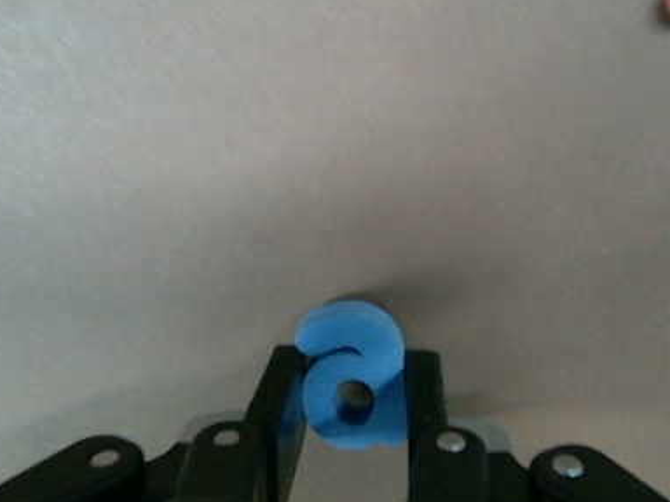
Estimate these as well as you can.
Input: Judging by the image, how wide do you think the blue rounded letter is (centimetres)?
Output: 2.2cm.
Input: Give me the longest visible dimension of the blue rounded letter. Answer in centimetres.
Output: 3.2cm.
